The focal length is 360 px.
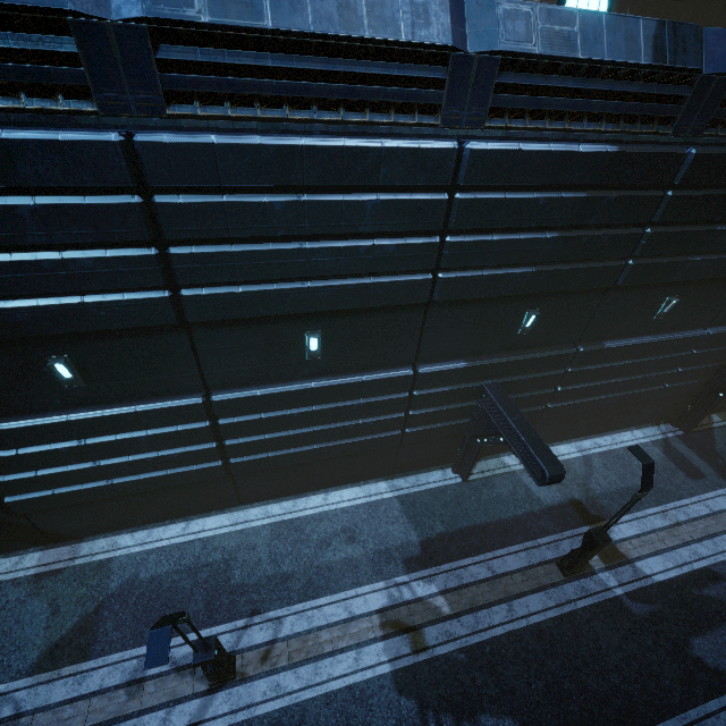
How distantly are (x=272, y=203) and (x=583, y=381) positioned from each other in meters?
12.7

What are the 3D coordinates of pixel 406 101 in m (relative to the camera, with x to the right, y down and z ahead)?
(0.83, -4.94, 6.86)

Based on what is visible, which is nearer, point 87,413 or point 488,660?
point 87,413

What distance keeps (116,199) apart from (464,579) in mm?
13948

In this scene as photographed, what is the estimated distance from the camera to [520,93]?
295 inches

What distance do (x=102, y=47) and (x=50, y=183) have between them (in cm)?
222

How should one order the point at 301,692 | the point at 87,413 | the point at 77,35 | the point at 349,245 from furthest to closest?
1. the point at 301,692
2. the point at 87,413
3. the point at 349,245
4. the point at 77,35

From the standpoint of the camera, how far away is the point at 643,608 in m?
11.8

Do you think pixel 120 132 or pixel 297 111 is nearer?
pixel 120 132

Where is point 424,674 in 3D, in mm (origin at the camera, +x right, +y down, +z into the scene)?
(1731, 8719, 10164)

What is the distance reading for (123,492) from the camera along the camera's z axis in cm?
1112

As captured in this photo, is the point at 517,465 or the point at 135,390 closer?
the point at 135,390

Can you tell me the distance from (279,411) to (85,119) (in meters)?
7.50

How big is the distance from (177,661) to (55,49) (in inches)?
541

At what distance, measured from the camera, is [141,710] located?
9.29m

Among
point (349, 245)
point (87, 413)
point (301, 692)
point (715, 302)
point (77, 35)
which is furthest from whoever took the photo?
point (715, 302)

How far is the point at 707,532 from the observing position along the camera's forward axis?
13.9 meters

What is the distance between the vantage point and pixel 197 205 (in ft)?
21.9

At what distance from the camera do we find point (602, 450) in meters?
16.6

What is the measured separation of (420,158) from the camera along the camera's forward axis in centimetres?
715

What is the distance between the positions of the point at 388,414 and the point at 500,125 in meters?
8.34

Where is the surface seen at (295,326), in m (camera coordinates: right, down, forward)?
(-1.70, -0.93, 9.13)

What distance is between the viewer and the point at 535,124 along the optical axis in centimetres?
775
